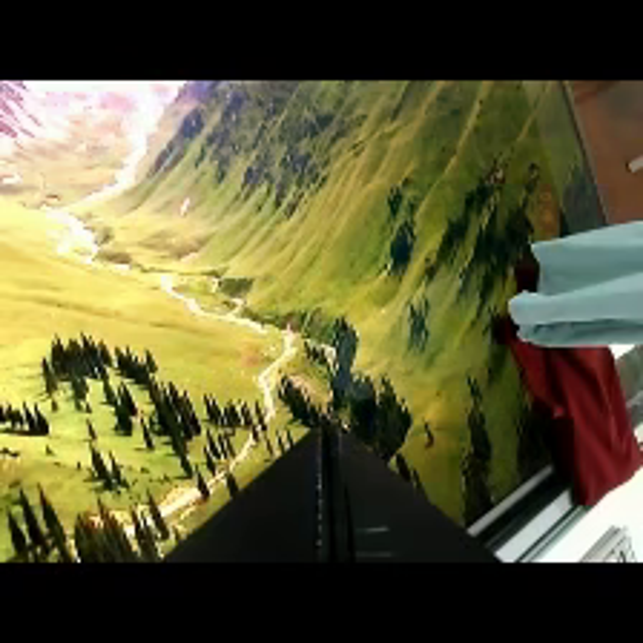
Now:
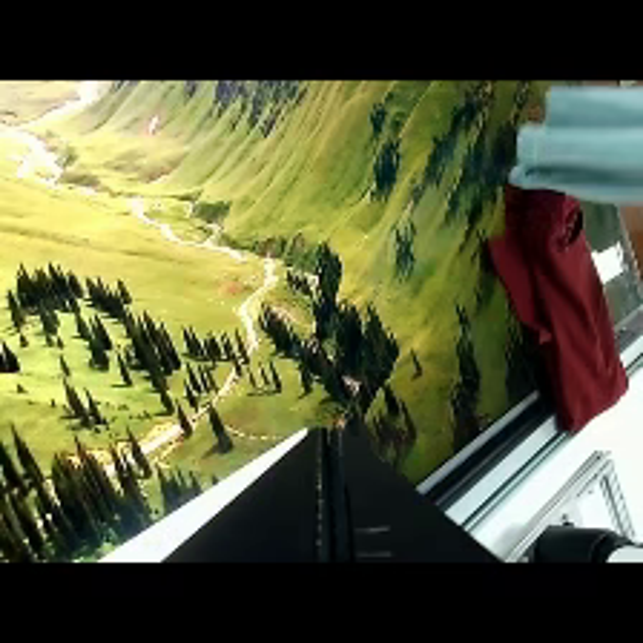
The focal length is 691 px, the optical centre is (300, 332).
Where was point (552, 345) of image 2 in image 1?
[566, 420]
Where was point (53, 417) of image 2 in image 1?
[78, 479]
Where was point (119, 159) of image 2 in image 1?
[151, 238]
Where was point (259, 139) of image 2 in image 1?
[283, 220]
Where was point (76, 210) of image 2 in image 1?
[109, 285]
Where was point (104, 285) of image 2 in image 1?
[132, 354]
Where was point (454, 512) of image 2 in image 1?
hidden
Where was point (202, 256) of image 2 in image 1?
[225, 329]
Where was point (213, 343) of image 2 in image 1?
[233, 411]
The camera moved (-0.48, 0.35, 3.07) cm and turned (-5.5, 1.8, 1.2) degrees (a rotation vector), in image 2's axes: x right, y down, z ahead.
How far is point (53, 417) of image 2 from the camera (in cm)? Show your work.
Same point in image 1: (78, 479)
Lens distortion: small
Corrected for the turn = (78, 479) rotated by (5.5, -1.8, -1.2) degrees = (60, 417)
Parallax in x = 60 - 53 = 7 px, too small to triangulate
Estimated depth ≈ 49.0 cm
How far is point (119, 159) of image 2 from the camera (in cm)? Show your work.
Same point in image 1: (151, 238)
Lens distortion: small
Corrected for the turn = (151, 238) rotated by (5.5, -1.8, -1.2) degrees = (123, 172)
Parallax in y = 172 - 159 = 13 px
Pixels from centre = 172 - 332 = -160 px
Depth = (focal length * move down - pixels from centre * move ahead) / parallax = (691 * 0.35 - (-160) * 3.07) / 13 = (241.85 - (-491.2)) / 13 = 733.05 / 13 = 56.4 cm
